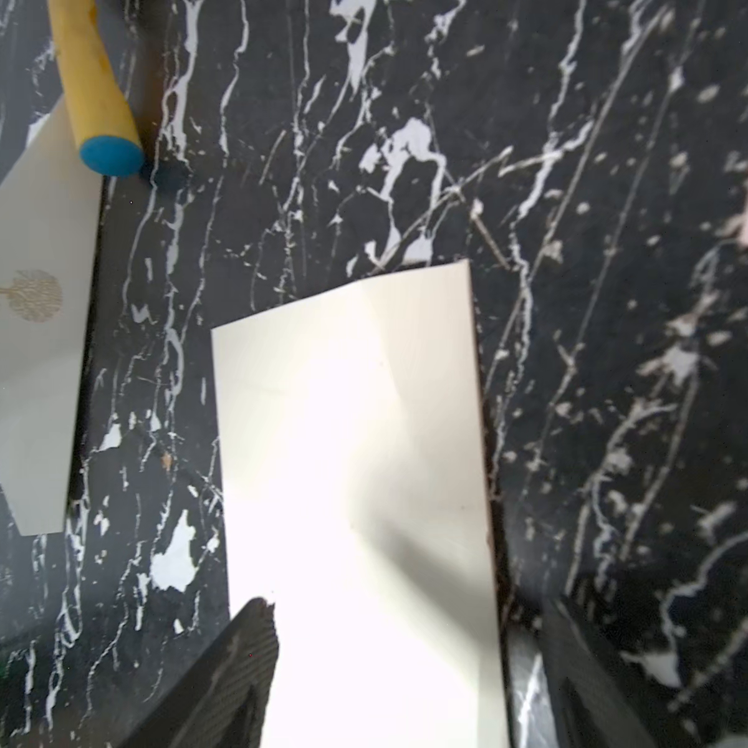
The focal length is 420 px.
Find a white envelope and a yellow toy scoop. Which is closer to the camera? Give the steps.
White envelope: pixel (347, 375), depth ≈ 13.1 cm
Yellow toy scoop: pixel (101, 126), depth ≈ 17.9 cm
Compare the depths: 13.1 < 17.9
Answer: white envelope
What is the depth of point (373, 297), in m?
0.126
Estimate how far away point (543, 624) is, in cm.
9.5
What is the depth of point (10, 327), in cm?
20.5
